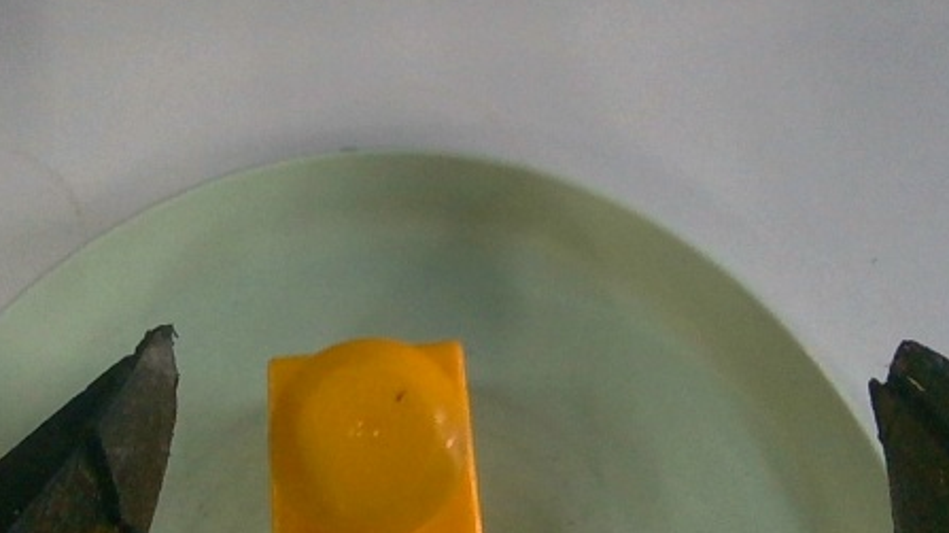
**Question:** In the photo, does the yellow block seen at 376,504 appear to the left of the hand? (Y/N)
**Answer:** Y

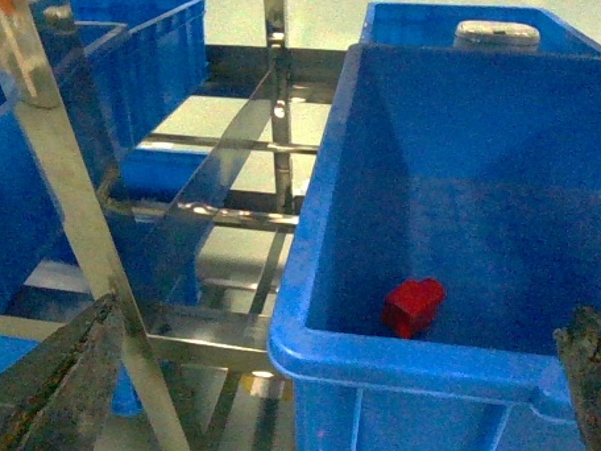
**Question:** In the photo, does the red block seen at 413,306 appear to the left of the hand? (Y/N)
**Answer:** N

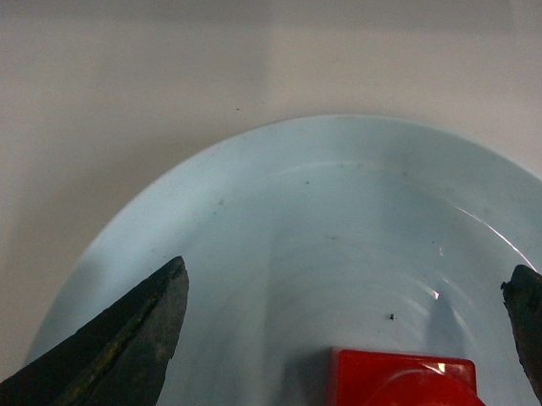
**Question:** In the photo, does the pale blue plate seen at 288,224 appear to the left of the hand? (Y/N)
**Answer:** Y

